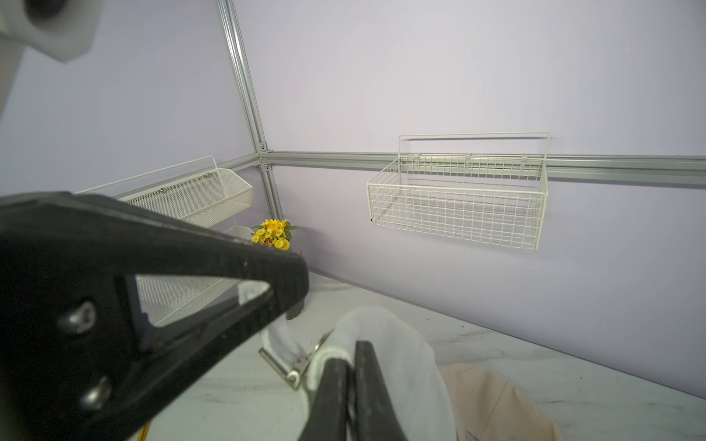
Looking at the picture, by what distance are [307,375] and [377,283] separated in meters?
0.720

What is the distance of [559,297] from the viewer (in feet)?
1.676

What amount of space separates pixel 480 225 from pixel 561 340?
29.8 centimetres

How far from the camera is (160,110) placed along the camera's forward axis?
58.7cm

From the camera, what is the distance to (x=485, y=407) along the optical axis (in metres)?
0.389

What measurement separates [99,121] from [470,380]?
2.715 feet

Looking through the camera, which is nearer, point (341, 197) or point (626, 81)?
point (626, 81)

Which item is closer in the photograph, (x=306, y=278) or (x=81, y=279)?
(x=81, y=279)

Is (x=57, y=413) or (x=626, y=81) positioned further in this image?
(x=626, y=81)

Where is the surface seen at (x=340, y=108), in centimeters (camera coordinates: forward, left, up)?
(60.7, 2.0, 24.5)

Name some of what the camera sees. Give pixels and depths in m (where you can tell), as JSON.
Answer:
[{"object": "thin white strap", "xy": [250, 290]}, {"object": "beige cloth", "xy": [496, 401], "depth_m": 0.389}, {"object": "metal buckle", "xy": [298, 370], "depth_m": 0.089}]

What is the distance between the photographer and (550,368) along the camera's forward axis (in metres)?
0.507

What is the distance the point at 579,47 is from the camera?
35.6cm

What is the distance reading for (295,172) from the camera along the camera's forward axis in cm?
78.2

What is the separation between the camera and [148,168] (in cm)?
57.9

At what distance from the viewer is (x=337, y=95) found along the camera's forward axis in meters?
0.600

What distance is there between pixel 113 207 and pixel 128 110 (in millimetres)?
653

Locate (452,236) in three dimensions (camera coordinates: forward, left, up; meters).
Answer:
(0.583, -0.245, -0.047)
